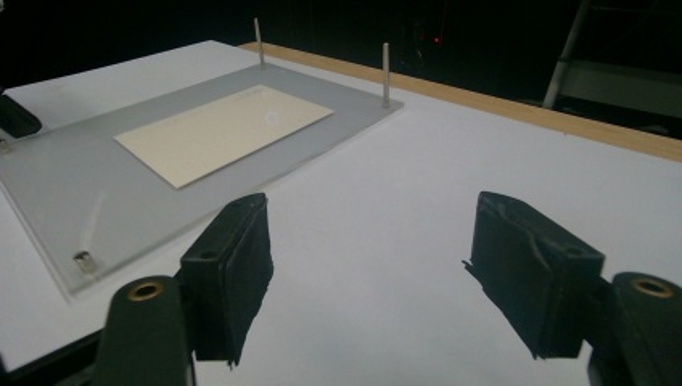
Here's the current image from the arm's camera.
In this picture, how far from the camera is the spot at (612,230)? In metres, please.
From where the picture was taken, the spot at (612,230) is about 0.233 metres away.
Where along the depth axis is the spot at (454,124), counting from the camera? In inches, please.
From the viewpoint of this photo, the spot at (454,124) is 14.2 inches away.
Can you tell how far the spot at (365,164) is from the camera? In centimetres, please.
The depth of the spot at (365,164) is 30.1 centimetres.
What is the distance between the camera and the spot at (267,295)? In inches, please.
From the lens, the spot at (267,295) is about 7.7 inches away.
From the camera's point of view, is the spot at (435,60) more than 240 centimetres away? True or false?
False.
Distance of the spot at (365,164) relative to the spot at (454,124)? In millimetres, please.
Measured in 3D, the distance from the spot at (454,124) to the spot at (365,164) is 121 millimetres.
